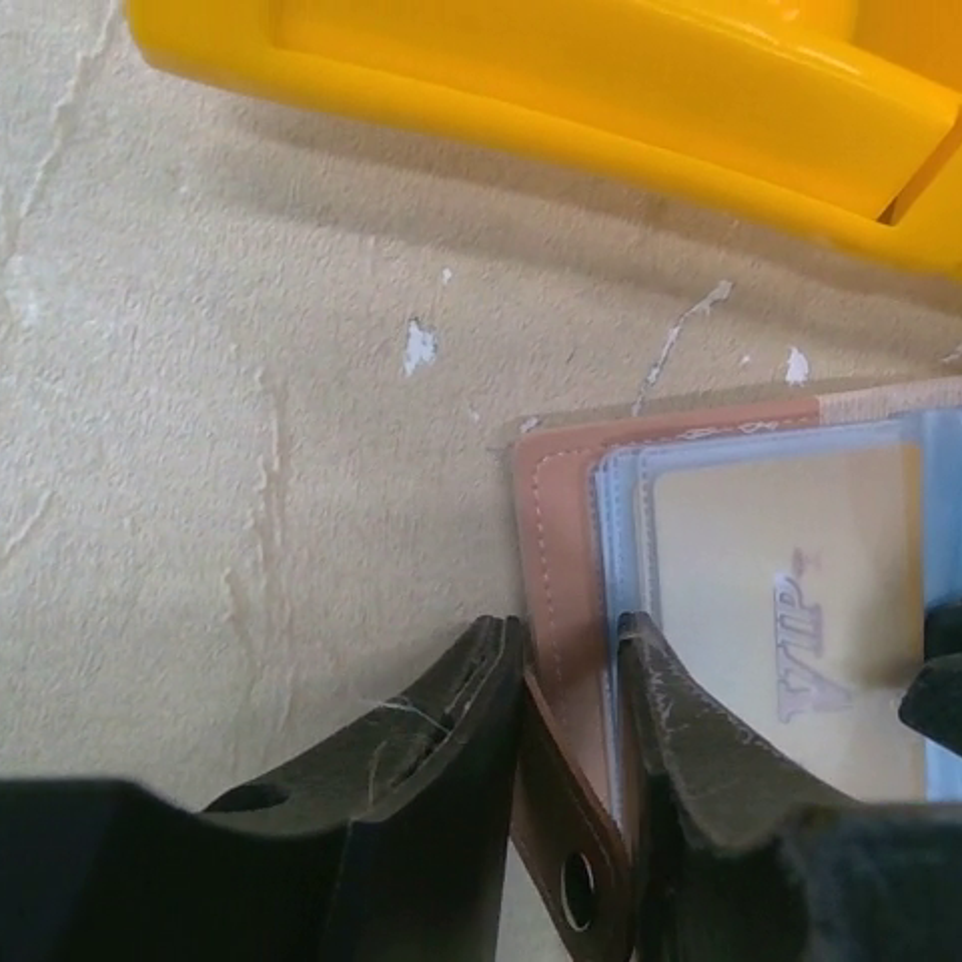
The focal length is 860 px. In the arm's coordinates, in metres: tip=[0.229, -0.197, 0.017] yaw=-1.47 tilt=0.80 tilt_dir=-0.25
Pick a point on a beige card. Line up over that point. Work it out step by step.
Beige card: at (790, 576)
Going straight down, the gripper lands at: (557, 626)
Error right in the image ≈ 0.047 m
Error up in the image ≈ 0.006 m
Image right, in the arm's axes = (cos(yaw), sin(yaw)) = (cos(-1.47), sin(-1.47)) = (0.101, -0.995)
Image up, in the arm's axes = (-sin(yaw), cos(yaw)) = (0.995, 0.101)
Move = error right × image right + error up × image up = 0.047 × (0.101, -0.995) + 0.006 × (0.995, 0.101) = (0.011, -0.046) m
New position = tip + move = (0.229, -0.197) + (0.011, -0.046) = (0.240, -0.243) m
Length of the move = √(0.011² + (-0.046)²) = 0.047 m
Lined up before moving (within 0.02 m)? 0.047 ≥ 0.02, so no
